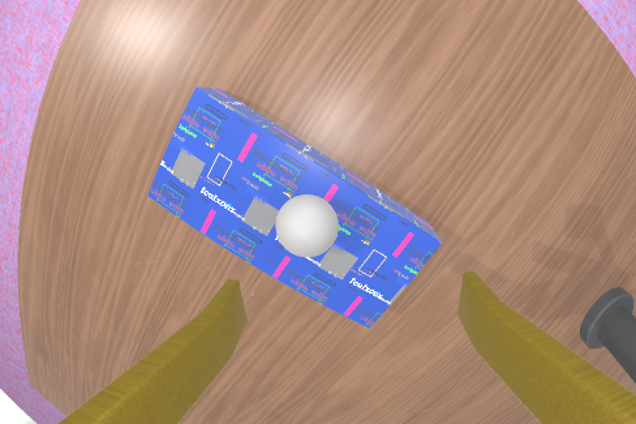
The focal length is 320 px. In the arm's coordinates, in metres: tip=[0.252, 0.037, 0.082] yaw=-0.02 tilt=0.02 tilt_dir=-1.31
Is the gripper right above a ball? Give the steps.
Ball: pixel (306, 226)
Spot straight below the gripper: (347, 201)
Gap right in the picture ≈ -0.024 m
Gap up in the picture ≈ -0.002 m
Picture right, in the arm's axes = (cos(yaw), sin(yaw)) = (cos(-0.02), sin(-0.02)) = (1.000, -0.020)
Picture up, in the arm's axes = (-sin(yaw), cos(yaw)) = (0.020, 1.000)
Move = gap right × picture right + gap up × picture up = -0.024 × (1.000, -0.020) + (-0.002) × (0.020, 1.000) = (-0.024, -0.002) m
Goal = tip + move = (0.252, 0.037) + (-0.024, -0.002) = (0.228, 0.035) m
Length of the move = √((-0.024)² + (-0.002)²) = 0.024 m
Lined up (within 0.02 m)? 0.024 ≥ 0.02, so no
